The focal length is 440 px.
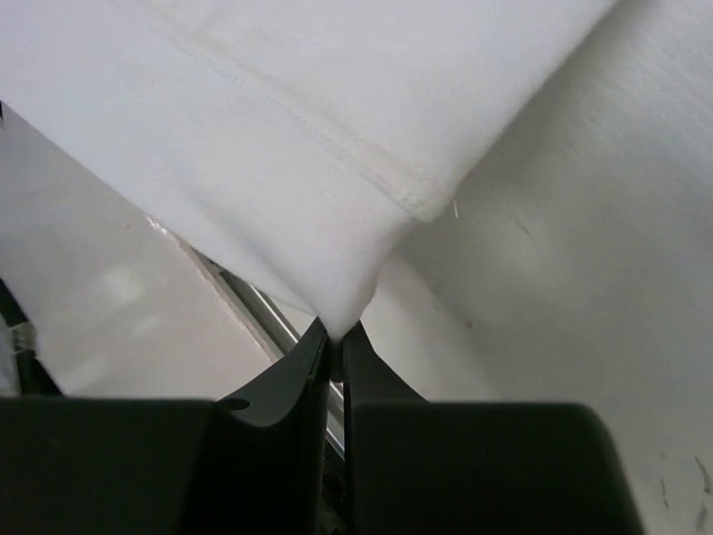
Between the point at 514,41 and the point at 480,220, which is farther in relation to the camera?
the point at 480,220

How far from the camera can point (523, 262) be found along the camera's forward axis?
0.172 metres

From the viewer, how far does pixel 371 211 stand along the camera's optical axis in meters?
0.133

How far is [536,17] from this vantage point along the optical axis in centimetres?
12.9

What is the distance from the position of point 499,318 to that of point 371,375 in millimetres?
113

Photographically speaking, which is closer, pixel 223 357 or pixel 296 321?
pixel 296 321

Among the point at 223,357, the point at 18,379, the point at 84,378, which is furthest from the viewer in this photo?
the point at 18,379

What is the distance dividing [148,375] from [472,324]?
15.08 inches

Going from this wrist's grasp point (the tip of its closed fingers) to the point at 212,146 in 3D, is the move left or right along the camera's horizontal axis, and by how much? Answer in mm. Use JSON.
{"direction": "left", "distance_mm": 46}

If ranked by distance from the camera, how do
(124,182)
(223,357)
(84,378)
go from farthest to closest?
(84,378) > (223,357) > (124,182)

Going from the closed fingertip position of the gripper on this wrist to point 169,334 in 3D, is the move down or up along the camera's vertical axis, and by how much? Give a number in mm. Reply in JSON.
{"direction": "down", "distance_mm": 37}

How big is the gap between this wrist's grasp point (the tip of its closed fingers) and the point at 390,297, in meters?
0.075

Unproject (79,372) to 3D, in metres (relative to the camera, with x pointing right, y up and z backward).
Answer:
(-0.404, -0.144, -0.629)

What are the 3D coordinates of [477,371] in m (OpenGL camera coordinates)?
(0.057, -0.046, -0.206)

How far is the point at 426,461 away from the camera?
3.1cm

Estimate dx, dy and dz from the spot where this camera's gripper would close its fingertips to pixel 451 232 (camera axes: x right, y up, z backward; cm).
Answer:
(4.7, 3.4, -3.6)

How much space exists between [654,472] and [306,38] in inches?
8.36

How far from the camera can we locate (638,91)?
0.130m

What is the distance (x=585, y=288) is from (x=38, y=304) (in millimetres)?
717

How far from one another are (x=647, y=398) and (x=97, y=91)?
0.839ft

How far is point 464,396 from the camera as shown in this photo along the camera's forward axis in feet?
0.710

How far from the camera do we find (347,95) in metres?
0.143

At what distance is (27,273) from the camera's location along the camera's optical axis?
0.591 meters

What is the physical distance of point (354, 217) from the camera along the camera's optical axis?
133 mm

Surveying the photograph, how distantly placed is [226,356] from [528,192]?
257 millimetres

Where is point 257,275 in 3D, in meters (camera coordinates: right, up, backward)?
(-0.035, -0.001, -0.156)

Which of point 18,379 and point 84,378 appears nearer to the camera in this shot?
point 84,378
